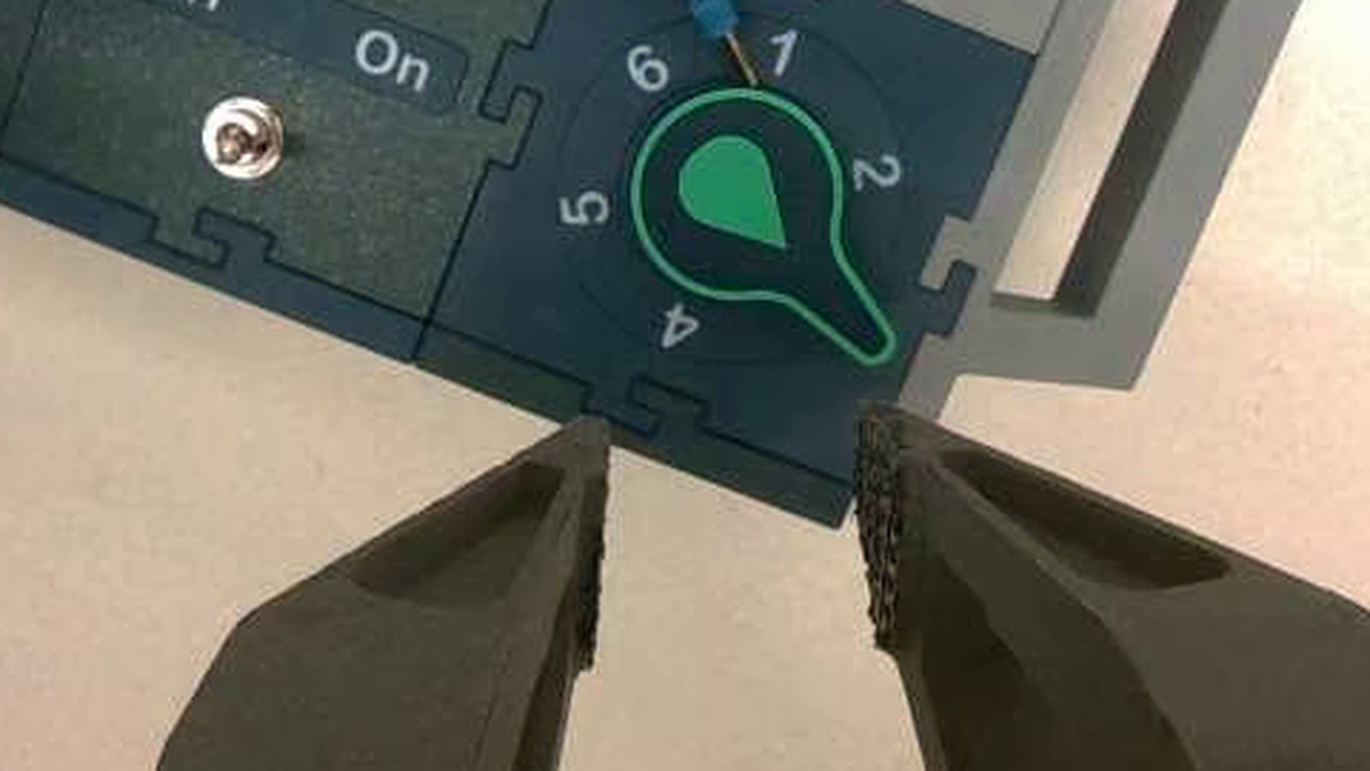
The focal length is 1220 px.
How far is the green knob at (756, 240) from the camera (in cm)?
23.3
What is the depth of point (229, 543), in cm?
35.3
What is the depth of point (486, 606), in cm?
8.6
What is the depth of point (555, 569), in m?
0.09
